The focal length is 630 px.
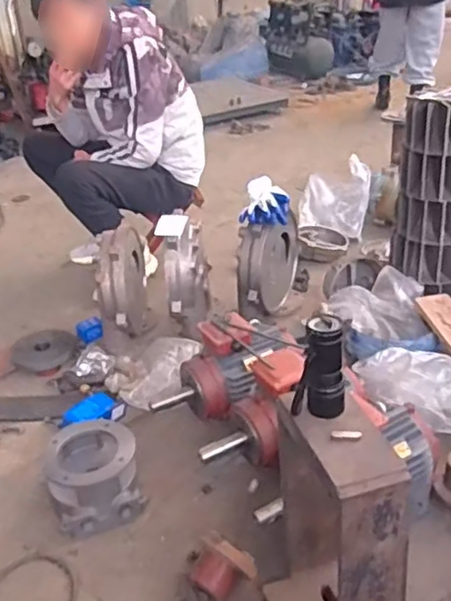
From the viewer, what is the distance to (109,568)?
1187 mm

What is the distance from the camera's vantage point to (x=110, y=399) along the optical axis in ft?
5.17

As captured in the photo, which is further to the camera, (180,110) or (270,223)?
(180,110)

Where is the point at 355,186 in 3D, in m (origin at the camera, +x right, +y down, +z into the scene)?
(0.473, -0.420, 2.326)

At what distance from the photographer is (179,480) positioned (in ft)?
4.48

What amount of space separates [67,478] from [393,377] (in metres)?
0.75

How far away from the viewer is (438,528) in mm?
1200

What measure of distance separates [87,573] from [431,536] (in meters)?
0.65

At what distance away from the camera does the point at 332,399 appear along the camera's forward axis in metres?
0.89

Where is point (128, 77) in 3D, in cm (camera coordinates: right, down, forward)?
(-28.7, -66.1, 184.4)

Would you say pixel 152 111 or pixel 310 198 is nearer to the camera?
pixel 152 111

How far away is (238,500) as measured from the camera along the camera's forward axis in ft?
4.31

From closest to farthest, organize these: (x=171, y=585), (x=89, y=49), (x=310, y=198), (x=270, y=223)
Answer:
1. (x=171, y=585)
2. (x=270, y=223)
3. (x=89, y=49)
4. (x=310, y=198)

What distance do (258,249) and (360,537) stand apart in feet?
3.24

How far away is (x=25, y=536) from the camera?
1.26 meters

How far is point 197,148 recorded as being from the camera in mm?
2074

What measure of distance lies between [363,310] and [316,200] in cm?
92.5

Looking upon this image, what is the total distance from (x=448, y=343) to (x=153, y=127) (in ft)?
3.49

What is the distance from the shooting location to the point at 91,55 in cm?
188.6

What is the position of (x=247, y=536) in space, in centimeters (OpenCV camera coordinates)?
(4.1, 46.5, 125.4)

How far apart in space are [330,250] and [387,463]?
1497 mm

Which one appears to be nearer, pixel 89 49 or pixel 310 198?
pixel 89 49

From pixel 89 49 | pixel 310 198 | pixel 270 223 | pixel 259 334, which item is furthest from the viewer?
pixel 310 198
